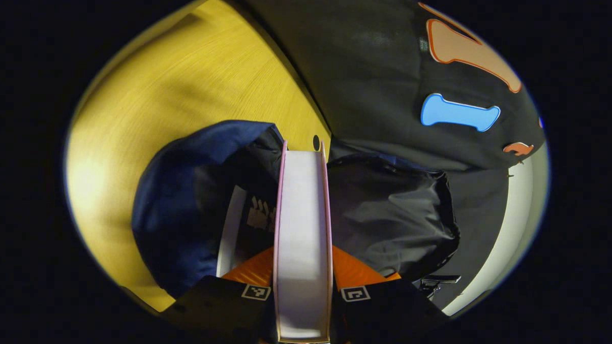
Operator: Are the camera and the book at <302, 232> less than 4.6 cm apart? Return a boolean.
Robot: False
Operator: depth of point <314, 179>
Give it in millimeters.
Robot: 129 mm.
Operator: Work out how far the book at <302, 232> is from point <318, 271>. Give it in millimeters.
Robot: 33 mm.
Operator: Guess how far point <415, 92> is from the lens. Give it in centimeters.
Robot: 28.5 cm.
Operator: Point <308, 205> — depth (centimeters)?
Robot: 11.7 cm.
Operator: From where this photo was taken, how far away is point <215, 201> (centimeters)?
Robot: 13.5 cm.
